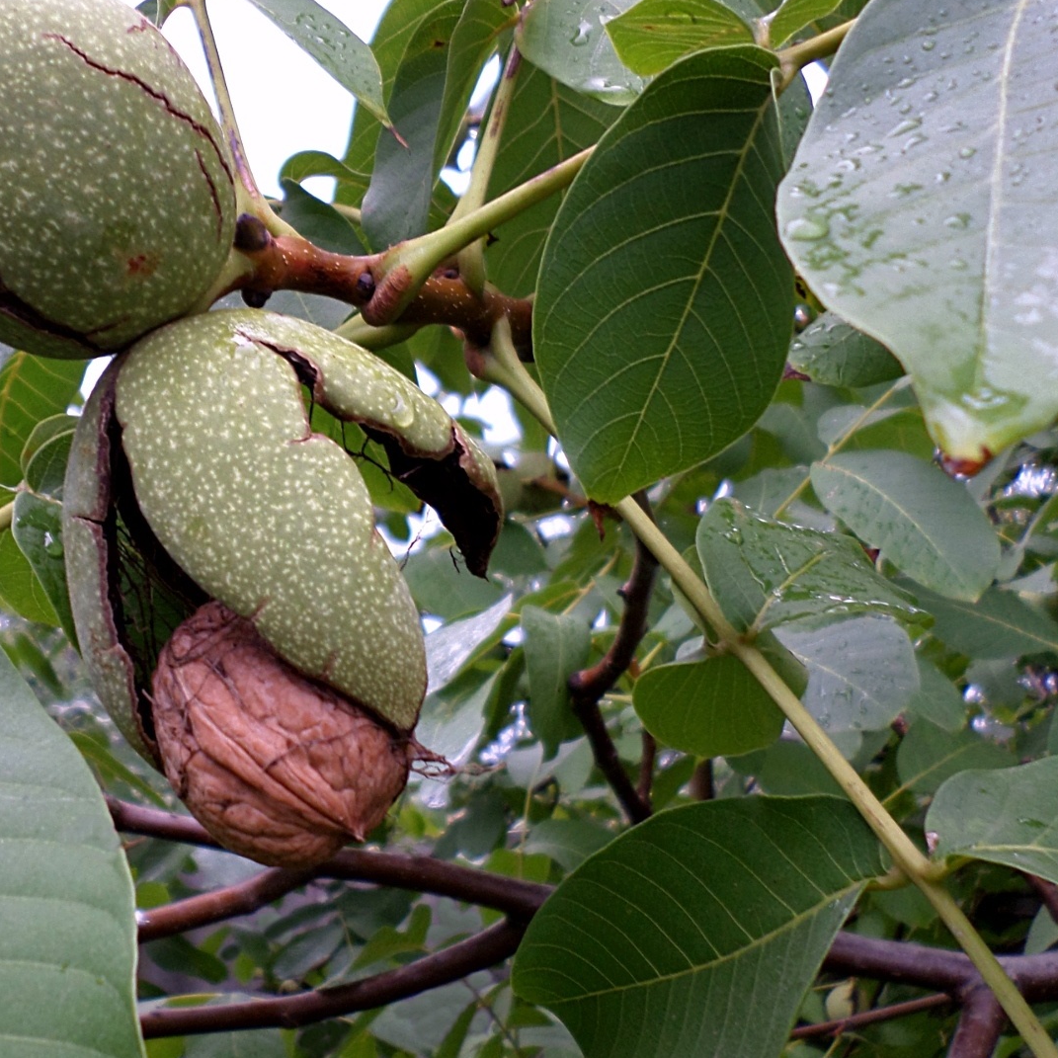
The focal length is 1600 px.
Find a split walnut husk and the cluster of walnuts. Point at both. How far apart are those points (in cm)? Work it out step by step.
Split walnut husk: pixel (261, 572), depth ≈ 17.4 cm
Cluster of walnuts: pixel (183, 409), depth ≈ 18.0 cm
Offset across the image ≈ 2.0 cm
Depth offset = 18.0 − 17.4 = 0.6 cm
Total distance = √(offset across the image² + depth offset²) = √(2.0² + 0.6²) = 2.1 cm
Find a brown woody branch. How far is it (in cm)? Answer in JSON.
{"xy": [525, 898], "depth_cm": 25.9}
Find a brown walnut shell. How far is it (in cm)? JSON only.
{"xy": [269, 747], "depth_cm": 17.8}
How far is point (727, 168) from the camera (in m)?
0.19
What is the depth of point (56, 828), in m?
0.15
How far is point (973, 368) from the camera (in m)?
0.12
